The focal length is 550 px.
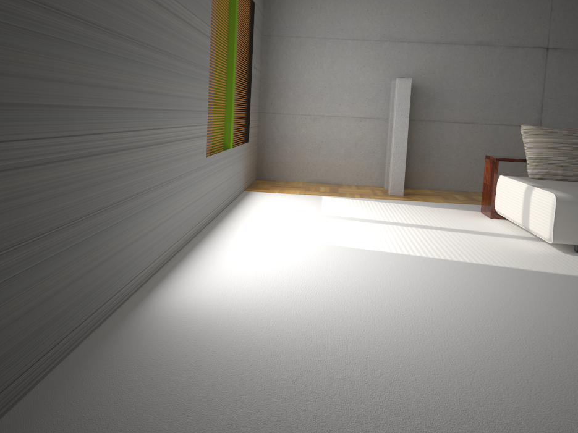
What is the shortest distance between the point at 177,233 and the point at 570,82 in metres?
7.00

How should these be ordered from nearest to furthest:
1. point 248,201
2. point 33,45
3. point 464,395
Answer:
point 33,45 → point 464,395 → point 248,201

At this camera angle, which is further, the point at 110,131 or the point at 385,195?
the point at 385,195

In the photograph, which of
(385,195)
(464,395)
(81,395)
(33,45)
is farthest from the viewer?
(385,195)

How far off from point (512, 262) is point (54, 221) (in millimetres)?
3531

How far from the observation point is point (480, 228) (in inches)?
226

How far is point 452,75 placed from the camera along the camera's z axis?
8.39 metres

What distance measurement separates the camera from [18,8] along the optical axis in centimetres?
182

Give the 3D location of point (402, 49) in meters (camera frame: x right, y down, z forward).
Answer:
(1.79, -2.62, 8.36)

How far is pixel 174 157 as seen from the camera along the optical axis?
390 cm

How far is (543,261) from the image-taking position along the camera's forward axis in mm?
4513

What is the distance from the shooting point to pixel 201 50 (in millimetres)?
4483

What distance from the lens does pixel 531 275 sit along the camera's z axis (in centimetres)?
409

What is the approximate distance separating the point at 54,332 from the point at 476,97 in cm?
763

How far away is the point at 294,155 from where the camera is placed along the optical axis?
28.8ft

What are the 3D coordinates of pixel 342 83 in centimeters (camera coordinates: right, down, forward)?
(84, -212, 852)

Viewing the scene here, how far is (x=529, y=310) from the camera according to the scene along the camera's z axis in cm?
333

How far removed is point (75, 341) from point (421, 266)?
2570mm

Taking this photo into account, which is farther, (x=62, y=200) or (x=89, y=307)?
(x=89, y=307)

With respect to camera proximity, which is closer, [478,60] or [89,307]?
[89,307]

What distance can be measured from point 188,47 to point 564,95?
6.66 m

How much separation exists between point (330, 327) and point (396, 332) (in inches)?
13.6

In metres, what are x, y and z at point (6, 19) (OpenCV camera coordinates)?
(-0.93, -0.65, 1.76)
